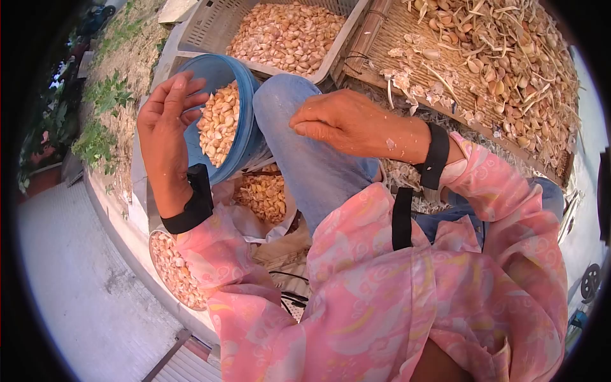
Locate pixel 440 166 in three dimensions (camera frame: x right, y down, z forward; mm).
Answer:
(123, -30, 166)

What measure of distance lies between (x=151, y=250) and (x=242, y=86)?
2.197ft

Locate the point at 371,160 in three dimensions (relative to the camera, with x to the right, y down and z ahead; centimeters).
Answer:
(13.7, -9.0, 47.9)

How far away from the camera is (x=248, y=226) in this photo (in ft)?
1.97

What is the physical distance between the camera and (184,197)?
0.18 metres

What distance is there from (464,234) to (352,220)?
7.72 inches

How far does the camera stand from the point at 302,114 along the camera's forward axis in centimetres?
19.6

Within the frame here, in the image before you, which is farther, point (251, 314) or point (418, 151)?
point (251, 314)

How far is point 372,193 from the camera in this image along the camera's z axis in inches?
13.02

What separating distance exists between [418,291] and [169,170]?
274mm

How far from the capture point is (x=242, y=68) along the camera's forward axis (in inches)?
12.04

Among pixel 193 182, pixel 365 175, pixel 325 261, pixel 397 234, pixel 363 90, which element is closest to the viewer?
pixel 193 182

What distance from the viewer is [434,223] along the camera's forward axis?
1.001 feet

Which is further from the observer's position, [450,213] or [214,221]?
[450,213]

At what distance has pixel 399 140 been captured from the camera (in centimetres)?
17.0

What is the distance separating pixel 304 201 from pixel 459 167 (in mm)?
256

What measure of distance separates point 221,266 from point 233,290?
0.04 metres

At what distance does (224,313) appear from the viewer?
0.21 m

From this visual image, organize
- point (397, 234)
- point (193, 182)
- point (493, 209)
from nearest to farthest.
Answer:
1. point (493, 209)
2. point (193, 182)
3. point (397, 234)

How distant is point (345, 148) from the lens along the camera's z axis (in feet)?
0.62

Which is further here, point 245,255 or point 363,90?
point 363,90

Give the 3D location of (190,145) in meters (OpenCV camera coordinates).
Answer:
(-0.392, -0.155, 0.495)

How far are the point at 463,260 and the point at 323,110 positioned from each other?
23.9cm
